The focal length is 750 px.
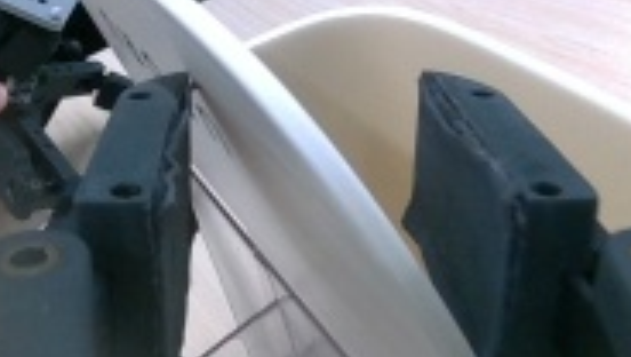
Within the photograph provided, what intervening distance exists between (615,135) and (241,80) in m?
0.11

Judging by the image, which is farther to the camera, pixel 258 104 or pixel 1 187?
pixel 1 187

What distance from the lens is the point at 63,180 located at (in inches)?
13.93

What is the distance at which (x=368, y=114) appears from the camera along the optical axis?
0.818ft

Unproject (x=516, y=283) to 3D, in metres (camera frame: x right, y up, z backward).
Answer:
(0.021, -0.011, -0.082)

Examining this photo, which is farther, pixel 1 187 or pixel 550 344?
pixel 1 187

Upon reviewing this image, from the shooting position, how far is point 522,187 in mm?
80

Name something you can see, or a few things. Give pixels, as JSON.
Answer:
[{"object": "thin white lid", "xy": [238, 104]}]

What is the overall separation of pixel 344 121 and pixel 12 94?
19.6 centimetres

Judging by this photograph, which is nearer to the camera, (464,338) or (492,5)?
(464,338)

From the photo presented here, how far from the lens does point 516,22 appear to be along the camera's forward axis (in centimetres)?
46.7

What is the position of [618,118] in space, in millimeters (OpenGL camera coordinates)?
(67, 14, -171)

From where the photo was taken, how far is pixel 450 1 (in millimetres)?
504

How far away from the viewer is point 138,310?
0.08 metres

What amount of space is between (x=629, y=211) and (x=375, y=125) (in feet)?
0.30

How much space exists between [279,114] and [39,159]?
0.29 meters

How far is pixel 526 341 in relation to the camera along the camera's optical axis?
0.279 ft

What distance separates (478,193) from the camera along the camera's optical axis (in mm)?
88
